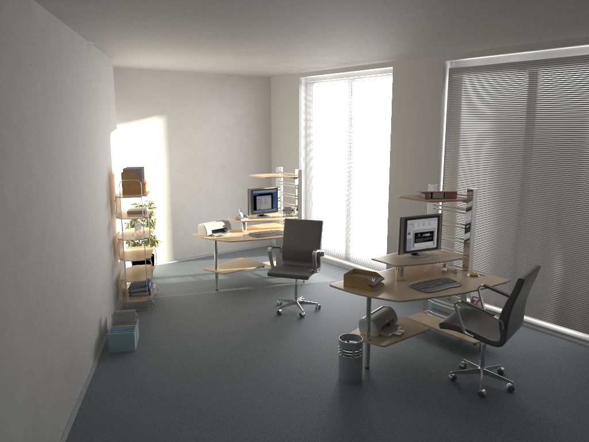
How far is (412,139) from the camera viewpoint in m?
6.58

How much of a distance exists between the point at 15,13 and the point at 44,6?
23.7 inches

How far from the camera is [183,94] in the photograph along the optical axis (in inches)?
313

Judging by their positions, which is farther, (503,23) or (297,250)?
(297,250)

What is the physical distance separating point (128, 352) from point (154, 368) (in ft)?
1.58

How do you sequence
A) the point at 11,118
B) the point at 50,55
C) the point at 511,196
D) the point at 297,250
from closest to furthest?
the point at 11,118, the point at 50,55, the point at 511,196, the point at 297,250

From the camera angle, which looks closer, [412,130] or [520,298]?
[520,298]

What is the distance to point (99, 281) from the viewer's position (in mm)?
5151

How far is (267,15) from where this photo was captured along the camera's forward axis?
382cm

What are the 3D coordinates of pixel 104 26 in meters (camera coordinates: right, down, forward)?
(-1.58, -1.61, 4.24)

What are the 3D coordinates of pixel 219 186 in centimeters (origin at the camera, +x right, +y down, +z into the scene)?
(-126, -58, 858)

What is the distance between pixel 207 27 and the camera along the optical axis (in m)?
4.30

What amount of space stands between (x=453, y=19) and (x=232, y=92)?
5060mm

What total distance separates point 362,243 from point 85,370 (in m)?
4.41

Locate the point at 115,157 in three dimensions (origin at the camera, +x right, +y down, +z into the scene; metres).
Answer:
(-2.25, -0.80, 6.40)

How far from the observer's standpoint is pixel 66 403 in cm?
376

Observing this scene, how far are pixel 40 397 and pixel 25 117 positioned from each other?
174 centimetres

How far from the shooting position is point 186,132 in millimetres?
8071

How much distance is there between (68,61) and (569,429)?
4818 millimetres

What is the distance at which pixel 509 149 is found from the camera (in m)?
5.62

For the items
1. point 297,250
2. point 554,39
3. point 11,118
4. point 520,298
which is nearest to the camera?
point 11,118

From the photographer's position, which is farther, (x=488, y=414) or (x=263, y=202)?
(x=263, y=202)

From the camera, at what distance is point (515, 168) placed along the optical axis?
5.61m
